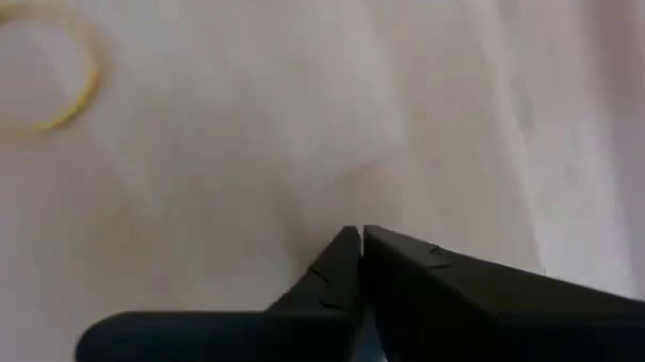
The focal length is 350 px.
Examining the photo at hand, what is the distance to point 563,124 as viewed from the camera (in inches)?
5.82

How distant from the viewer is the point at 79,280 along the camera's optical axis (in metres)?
0.094

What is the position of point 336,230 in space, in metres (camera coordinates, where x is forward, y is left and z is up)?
(0.118, -0.005, -0.017)

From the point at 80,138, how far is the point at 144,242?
32mm

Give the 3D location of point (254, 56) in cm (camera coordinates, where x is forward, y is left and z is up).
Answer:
(10.2, 2.0, 3.7)

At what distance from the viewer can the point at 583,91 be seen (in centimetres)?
15.0

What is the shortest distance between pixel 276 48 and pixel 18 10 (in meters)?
0.063

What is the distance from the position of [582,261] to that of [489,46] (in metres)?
0.113

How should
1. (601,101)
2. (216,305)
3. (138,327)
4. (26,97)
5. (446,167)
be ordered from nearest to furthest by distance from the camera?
(138,327)
(26,97)
(216,305)
(446,167)
(601,101)

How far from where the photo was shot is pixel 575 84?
5.81 inches

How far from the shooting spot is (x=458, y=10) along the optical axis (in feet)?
0.407

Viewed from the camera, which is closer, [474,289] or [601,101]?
[474,289]

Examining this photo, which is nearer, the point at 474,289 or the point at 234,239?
the point at 474,289

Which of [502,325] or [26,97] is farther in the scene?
[26,97]

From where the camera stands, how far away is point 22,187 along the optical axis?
3.45 inches

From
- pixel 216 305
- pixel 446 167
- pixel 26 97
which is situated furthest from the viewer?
pixel 446 167

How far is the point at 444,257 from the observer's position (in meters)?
0.068

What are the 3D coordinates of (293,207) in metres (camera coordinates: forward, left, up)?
(0.112, 0.009, -0.008)

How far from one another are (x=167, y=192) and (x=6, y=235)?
0.039 metres

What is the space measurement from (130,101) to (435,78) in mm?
99

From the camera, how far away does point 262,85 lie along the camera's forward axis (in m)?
0.104

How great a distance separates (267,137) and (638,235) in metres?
0.197

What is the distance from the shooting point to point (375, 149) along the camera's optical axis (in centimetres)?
11.9
